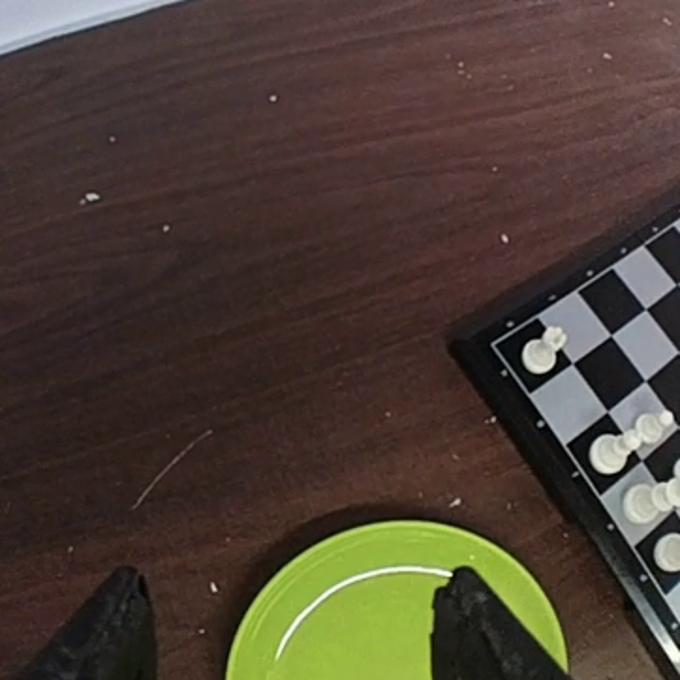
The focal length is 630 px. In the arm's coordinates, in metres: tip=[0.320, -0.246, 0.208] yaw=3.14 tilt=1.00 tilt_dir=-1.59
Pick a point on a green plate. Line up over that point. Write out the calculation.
Green plate: pixel (335, 630)
Spot straight below the gripper: (285, 620)
Error right in the image ≈ 0.022 m
Error up in the image ≈ -0.005 m
Image right, in the arm's axes = (cos(yaw), sin(yaw)) = (cos(3.14), sin(3.14)) = (-1.000, 0.002)
Image up, in the arm's axes = (-sin(yaw), cos(yaw)) = (-0.002, -1.000)
Move = error right × image right + error up × image up = 0.022 × (-1.000, 0.002) + (-0.005) × (-0.002, -1.000) = (-0.022, 0.005) m
Goal = tip + move = (0.320, -0.246) + (-0.022, 0.005) = (0.298, -0.241) m
Length of the move = √((-0.022)² + 0.005²) = 0.023 m
Lined up before the move (within 0.02 m)? 0.023 ≥ 0.02, so no
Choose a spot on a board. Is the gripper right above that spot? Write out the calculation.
Board: pixel (677, 324)
Spot straight below the gripper: (285, 620)
Error right in the image ≈ 0.223 m
Error up in the image ≈ 0.140 m
Image right, in the arm's axes = (cos(yaw), sin(yaw)) = (cos(3.14), sin(3.14)) = (-1.000, 0.002)
Image up, in the arm's axes = (-sin(yaw), cos(yaw)) = (-0.002, -1.000)
Move = error right × image right + error up × image up = 0.223 × (-1.000, 0.002) + 0.140 × (-0.002, -1.000) = (-0.223, -0.140) m
Goal = tip + move = (0.320, -0.246) + (-0.223, -0.140) = (0.097, -0.386) m
Length of the move = √((-0.223)² + (-0.140)²) = 0.263 m
Lined up (within 0.02 m)? 0.263 ≥ 0.02, so no
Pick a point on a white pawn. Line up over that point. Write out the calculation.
White pawn: pixel (540, 355)
Spot straight below the gripper: (285, 620)
Error right in the image ≈ 0.128 m
Error up in the image ≈ 0.122 m
Image right, in the arm's axes = (cos(yaw), sin(yaw)) = (cos(3.14), sin(3.14)) = (-1.000, 0.002)
Image up, in the arm's axes = (-sin(yaw), cos(yaw)) = (-0.002, -1.000)
Move = error right × image right + error up × image up = 0.128 × (-1.000, 0.002) + 0.122 × (-0.002, -1.000) = (-0.128, -0.122) m
Goal = tip + move = (0.320, -0.246) + (-0.128, -0.122) = (0.192, -0.368) m
Length of the move = √((-0.128)² + (-0.122)²) = 0.177 m
Lined up before the move (within 0.02 m)? 0.177 ≥ 0.02, so no
